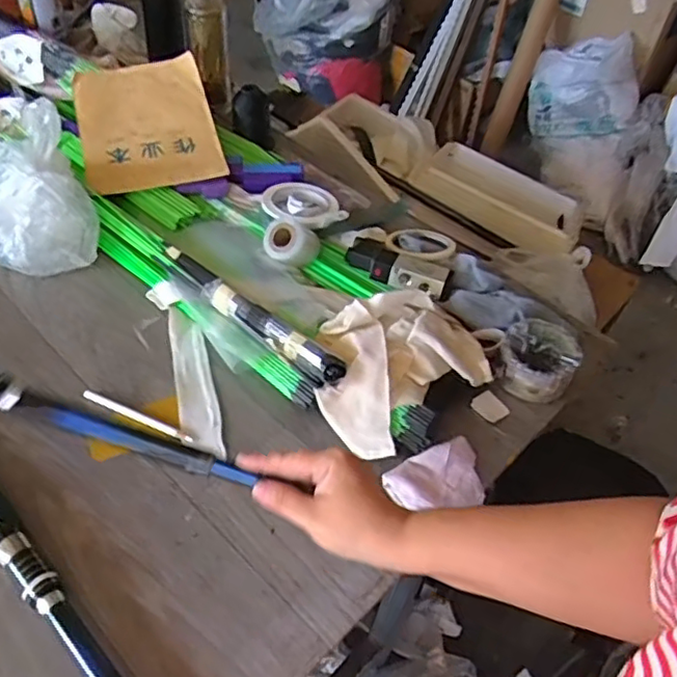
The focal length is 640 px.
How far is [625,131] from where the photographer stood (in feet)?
7.25

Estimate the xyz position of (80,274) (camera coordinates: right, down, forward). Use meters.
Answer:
(-0.319, -0.079, 0.788)

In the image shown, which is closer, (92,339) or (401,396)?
(401,396)

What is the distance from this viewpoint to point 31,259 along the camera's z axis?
0.76m

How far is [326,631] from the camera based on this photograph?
52.2 cm

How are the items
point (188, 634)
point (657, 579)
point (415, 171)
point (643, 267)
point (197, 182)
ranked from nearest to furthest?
point (657, 579)
point (188, 634)
point (197, 182)
point (415, 171)
point (643, 267)

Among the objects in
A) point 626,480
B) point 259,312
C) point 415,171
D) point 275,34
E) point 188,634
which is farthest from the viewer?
point 275,34

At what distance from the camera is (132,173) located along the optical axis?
86.7 cm

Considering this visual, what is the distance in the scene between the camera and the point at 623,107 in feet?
7.21

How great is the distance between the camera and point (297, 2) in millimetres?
2506

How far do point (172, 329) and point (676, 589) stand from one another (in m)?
0.56

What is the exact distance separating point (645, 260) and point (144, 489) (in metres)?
1.99

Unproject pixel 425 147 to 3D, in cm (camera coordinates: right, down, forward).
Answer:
(19.5, -42.8, 143.2)

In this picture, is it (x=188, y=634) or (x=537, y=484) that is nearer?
(x=188, y=634)

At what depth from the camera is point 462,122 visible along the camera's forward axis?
97.20 inches

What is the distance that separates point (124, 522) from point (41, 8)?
90.6 cm

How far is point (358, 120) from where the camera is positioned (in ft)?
5.02

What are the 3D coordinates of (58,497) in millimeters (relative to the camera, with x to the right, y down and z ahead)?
(-254, 145, 580)

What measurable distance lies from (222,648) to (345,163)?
0.88m

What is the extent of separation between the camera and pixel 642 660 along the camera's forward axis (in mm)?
263

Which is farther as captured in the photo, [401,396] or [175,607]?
[401,396]

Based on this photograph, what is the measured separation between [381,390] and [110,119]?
0.59 m

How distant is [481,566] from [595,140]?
2164 mm
